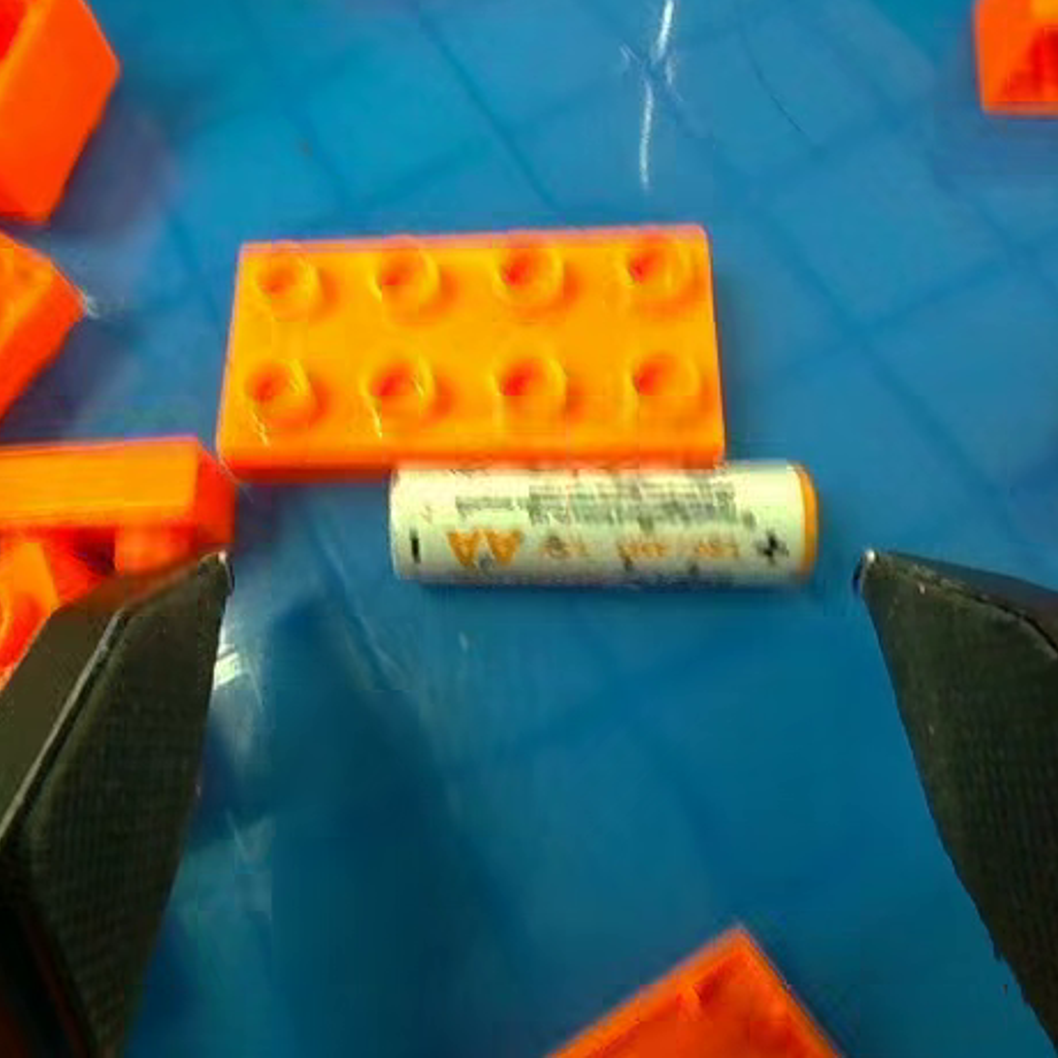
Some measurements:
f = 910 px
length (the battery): 50 millimeters
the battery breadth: 14 millimeters
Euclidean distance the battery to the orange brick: 29 millimeters
